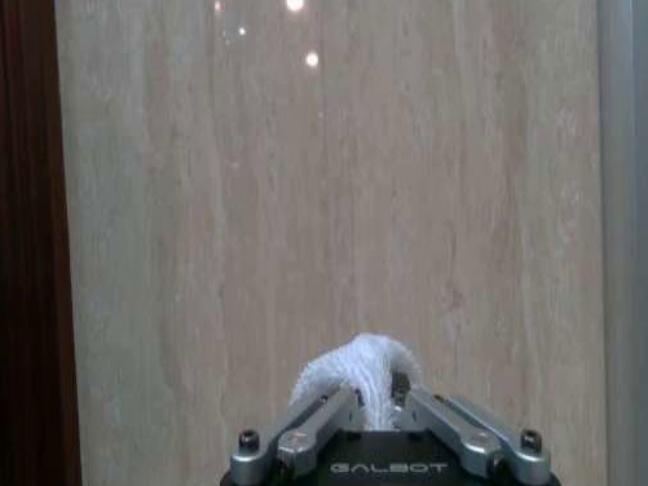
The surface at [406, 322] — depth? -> 383 millimeters
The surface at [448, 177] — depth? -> 380 millimeters
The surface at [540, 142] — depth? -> 374 millimeters
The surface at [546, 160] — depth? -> 374 millimeters
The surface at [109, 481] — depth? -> 402 millimeters
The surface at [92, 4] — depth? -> 397 millimeters
